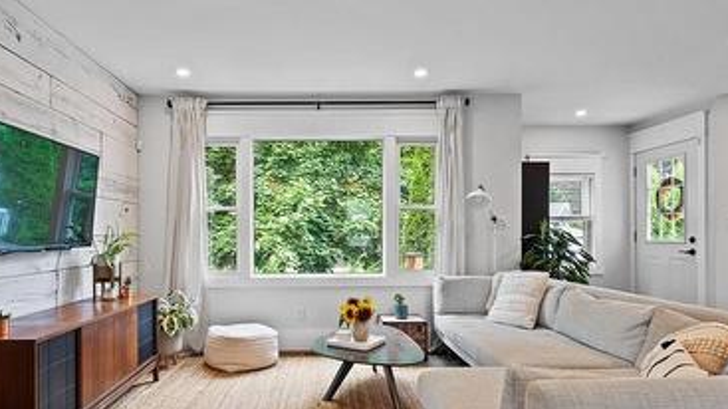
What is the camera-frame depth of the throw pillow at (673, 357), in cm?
175.0
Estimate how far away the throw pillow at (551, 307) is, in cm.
361.1
